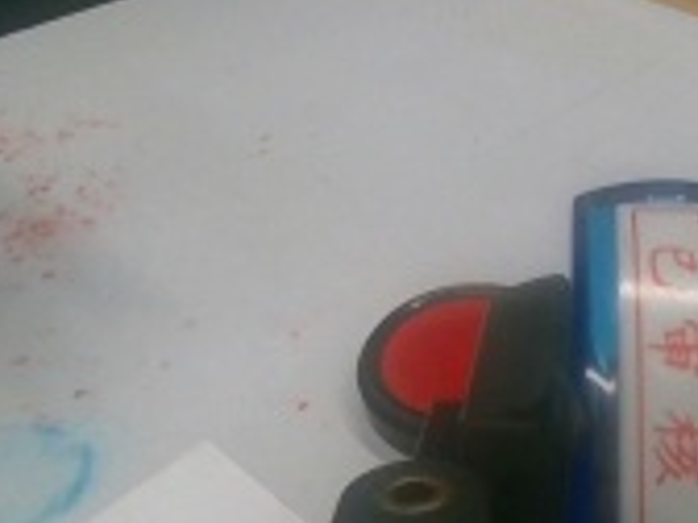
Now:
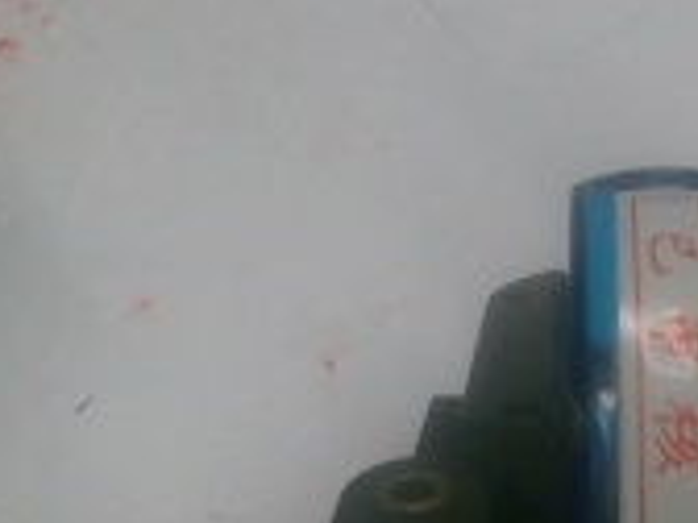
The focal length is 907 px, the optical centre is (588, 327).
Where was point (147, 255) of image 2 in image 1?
[190, 302]
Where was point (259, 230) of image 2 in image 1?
[251, 286]
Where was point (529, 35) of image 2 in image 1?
[388, 192]
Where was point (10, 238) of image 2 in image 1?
[110, 304]
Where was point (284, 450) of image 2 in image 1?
[278, 369]
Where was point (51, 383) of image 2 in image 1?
[147, 359]
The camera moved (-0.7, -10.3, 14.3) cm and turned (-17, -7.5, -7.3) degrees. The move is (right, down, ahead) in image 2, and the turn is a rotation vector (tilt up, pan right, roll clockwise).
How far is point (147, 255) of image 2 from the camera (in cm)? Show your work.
Match in image 1: (190, 302)
Lens distortion: small
Corrected for the turn = (190, 302) rotated by (17, 7.5, 7.3) degrees = (329, -14)
Shift in y = -14 - 255 = -269 px
Pixels from centre = -14 - 327 = -341 px
Depth = (focal length * move down - pixels from centre * move ahead) / shift = (907 * (-10.3) - (-341) * 14.3) / (-269) = (-9342.1 - (-4876.3)) / (-269) = -4465.8 / (-269) = 16.6 cm
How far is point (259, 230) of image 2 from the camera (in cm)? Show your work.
Match in image 1: (251, 286)
Lens distortion: small
Corrected for the turn = (251, 286) rotated by (17, 7.5, 7.3) degrees = (389, -25)
Shift in y = -25 - 230 = -255 px
Pixels from centre = -25 - 327 = -352 px
Depth = (focal length * move down - pixels from centre * move ahead) / shift = (907 * (-10.3) - (-352) * 14.3) / (-255) = (-9342.1 - (-5033.6)) / (-255) = -4308.5 / (-255) = 16.9 cm
